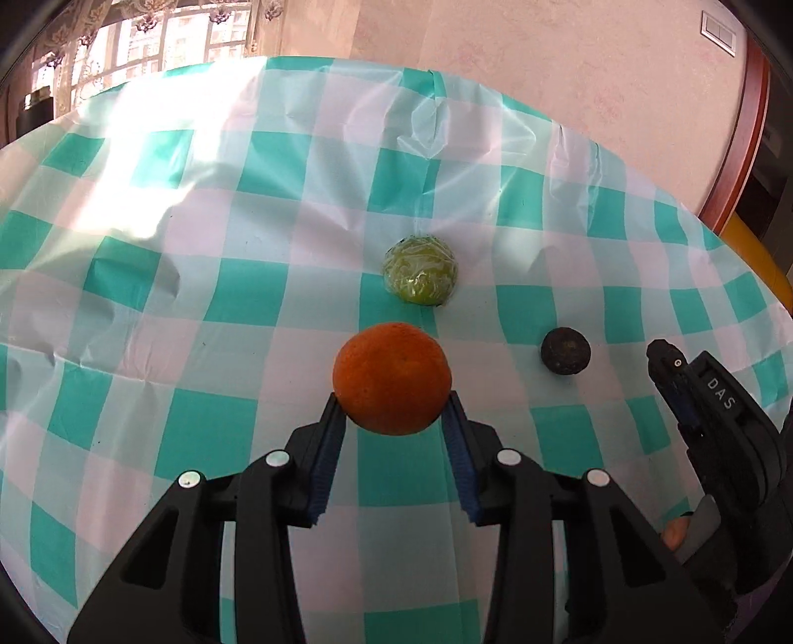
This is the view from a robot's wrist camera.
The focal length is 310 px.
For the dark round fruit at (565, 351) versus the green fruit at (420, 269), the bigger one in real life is the green fruit.
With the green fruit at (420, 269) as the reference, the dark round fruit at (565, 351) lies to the right in the picture.
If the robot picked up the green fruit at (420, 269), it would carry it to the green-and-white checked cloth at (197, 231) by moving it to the left in the frame.
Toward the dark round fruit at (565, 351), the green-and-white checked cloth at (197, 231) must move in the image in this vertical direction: down.
